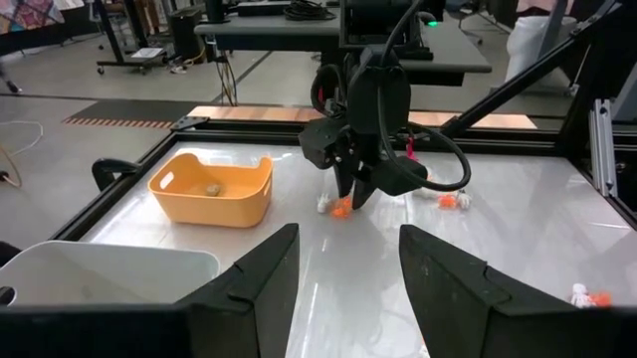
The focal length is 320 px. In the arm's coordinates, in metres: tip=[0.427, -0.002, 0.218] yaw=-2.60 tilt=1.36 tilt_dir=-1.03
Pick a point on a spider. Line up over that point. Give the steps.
Spider: pixel (340, 208)
Spot straight below the gripper: below the picture
Gap right in the picture ≈ 0.014 m
Gap up in the picture ≈ 0.285 m
Picture right, in the arm's axes = (cos(yaw), sin(yaw)) = (cos(-2.60), sin(-2.60)) = (-0.857, -0.516)
Picture up, in the arm's axes = (-sin(yaw), cos(yaw)) = (0.516, -0.857)
Move = gap right * picture right + gap up * picture up = 0.014 * (-0.857, -0.516) + 0.285 * (0.516, -0.857) = (0.135, -0.251) m
New position = tip + move = (0.427, -0.002) + (0.135, -0.251) = (0.562, -0.253) m
Length of the move = sqrt(0.135^2 + (-0.251)^2) = 0.285 m
Lined up before moving (within 0.02 m)? 0.285 >= 0.02, so no
